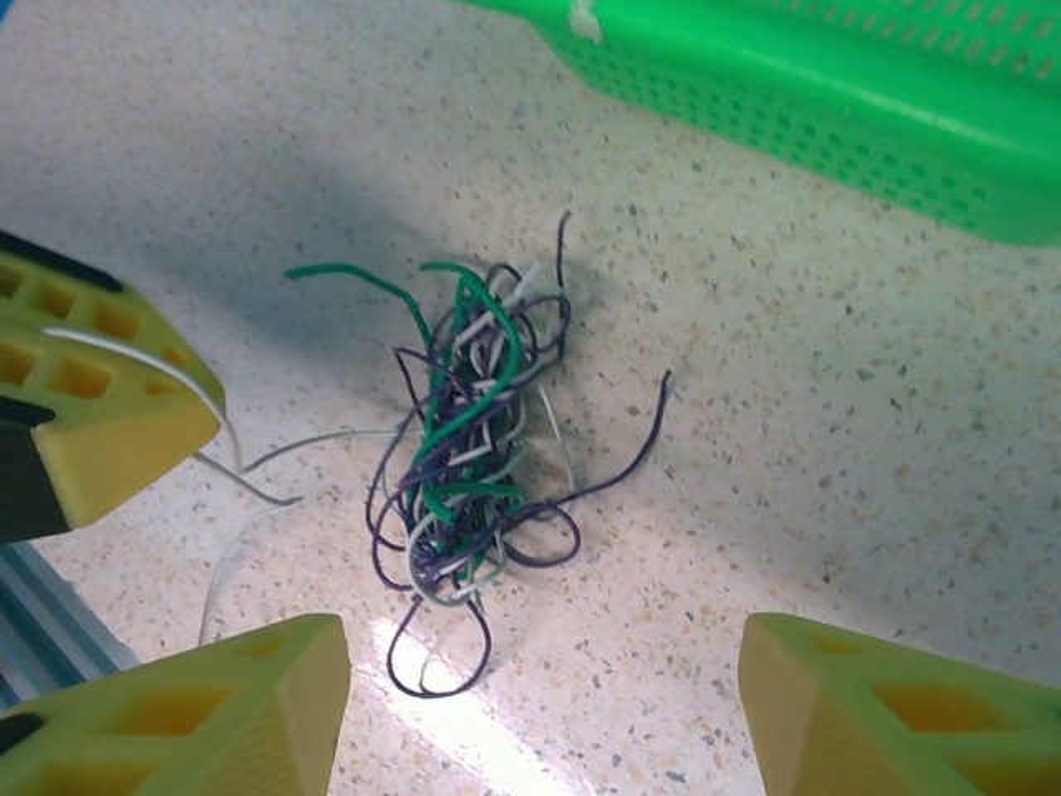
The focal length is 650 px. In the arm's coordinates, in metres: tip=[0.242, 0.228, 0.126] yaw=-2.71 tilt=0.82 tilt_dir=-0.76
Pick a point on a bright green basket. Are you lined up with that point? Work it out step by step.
Bright green basket: at (922, 103)
Spot straight below the gripper: (682, 618)
Offset right in the image ≈ 0.064 m
Offset up in the image ≈ 0.086 m
Image right, in the arm's axes = (cos(yaw), sin(yaw)) = (cos(-2.71), sin(-2.71)) = (-0.908, -0.418)
Image up, in the arm's axes = (-sin(yaw), cos(yaw)) = (0.418, -0.908)
Move = offset right * image right + offset up * image up = 0.064 * (-0.908, -0.418) + 0.086 * (0.418, -0.908) = (-0.022, -0.105) m
Goal = tip + move = (0.242, 0.228) + (-0.022, -0.105) = (0.220, 0.123) m
Distance to move = sqrt((-0.022)^2 + (-0.105)^2) = 0.107 m
Lined up (within 0.02 m)? 0.107 >= 0.02, so no
